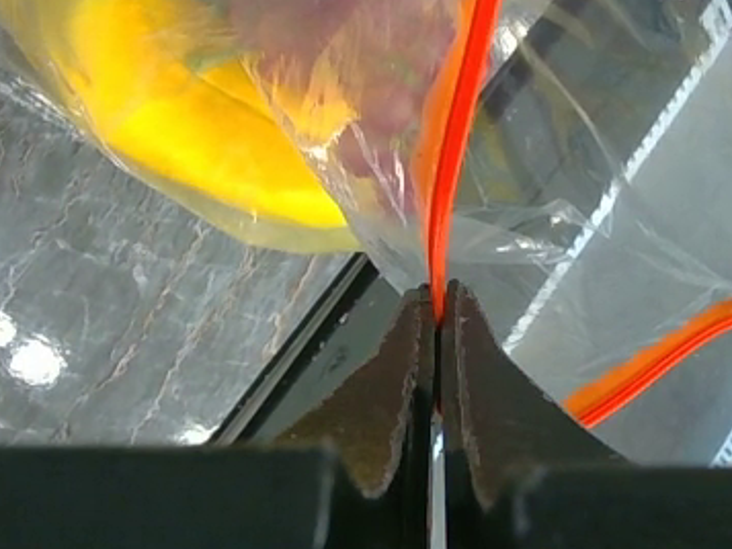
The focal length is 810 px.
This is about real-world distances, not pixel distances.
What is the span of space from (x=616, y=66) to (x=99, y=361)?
33.5cm

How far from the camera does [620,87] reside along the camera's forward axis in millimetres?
486

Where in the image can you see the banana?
(171, 97)

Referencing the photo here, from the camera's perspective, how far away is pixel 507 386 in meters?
0.10

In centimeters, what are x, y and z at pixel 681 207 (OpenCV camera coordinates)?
(22.7, -4.7, 55.6)

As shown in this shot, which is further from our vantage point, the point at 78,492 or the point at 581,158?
the point at 581,158

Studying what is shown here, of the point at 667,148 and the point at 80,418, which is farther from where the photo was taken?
the point at 667,148

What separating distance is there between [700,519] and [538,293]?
1.572ft

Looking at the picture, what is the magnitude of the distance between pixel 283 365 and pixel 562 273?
19.5 centimetres

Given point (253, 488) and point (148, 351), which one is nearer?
point (253, 488)

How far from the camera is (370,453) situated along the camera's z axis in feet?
0.26

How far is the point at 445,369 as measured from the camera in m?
0.11

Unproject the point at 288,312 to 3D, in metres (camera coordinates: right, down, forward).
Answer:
(-0.038, 0.018, 0.409)

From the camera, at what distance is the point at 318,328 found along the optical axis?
42.4cm

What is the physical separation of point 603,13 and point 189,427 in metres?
0.32

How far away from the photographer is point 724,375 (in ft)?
2.31

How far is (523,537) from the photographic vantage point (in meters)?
0.03

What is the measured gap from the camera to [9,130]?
0.31 meters
